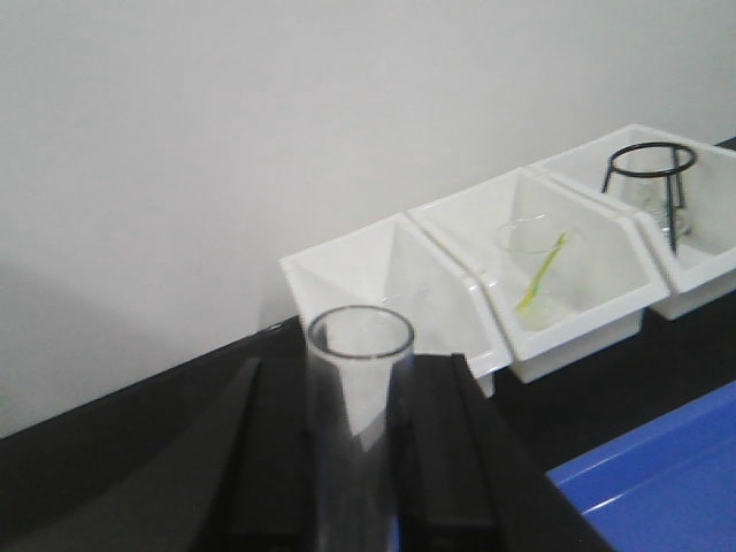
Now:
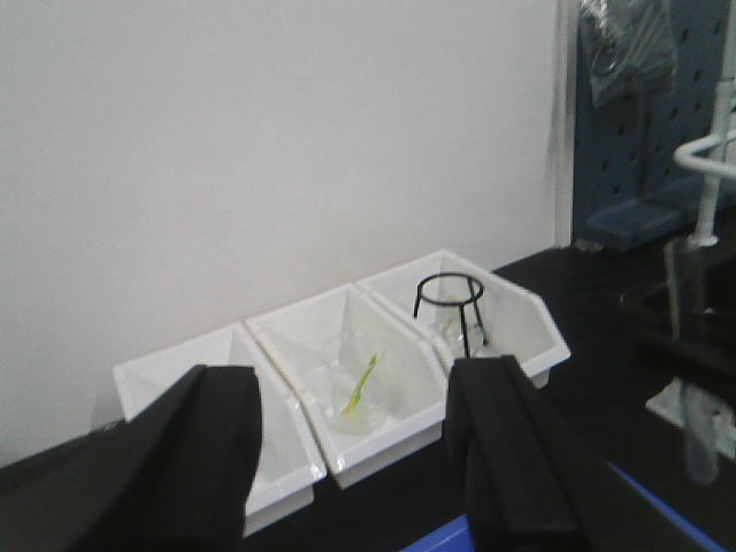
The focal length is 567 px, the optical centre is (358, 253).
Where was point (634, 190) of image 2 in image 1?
out of view
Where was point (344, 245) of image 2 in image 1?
[508, 129]
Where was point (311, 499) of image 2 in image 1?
[491, 392]
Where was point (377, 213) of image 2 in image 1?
[547, 89]
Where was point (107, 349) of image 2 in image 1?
[269, 244]
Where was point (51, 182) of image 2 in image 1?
[206, 66]
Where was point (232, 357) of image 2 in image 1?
[397, 245]
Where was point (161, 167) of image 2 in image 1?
[312, 44]
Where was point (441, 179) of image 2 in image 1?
[625, 44]
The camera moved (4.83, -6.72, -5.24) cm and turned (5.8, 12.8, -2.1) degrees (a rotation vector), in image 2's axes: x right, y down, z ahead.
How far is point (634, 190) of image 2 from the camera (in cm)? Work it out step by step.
Same point in image 1: out of view, so can't triangulate
Depth by eye ≈ 105.6 cm
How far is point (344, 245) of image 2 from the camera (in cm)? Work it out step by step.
Same point in image 1: (508, 129)
Lens distortion: small
Without the rotation = (508, 129) rotated by (-5.8, -12.8, 2.1) degrees = (380, 194)
Disparity in y = 194 - 245 = -51 px
Pixels from centre = 194 - 253 = -59 px
Depth = (focal length × move down - pixels from centre × move ahead) / disparity = (567 × (-6.72) - (-59) × (-5.24)) / (-51) = (-3810.24 - 309.16) / (-51) = -4119.4 / (-51) = 80.8 cm
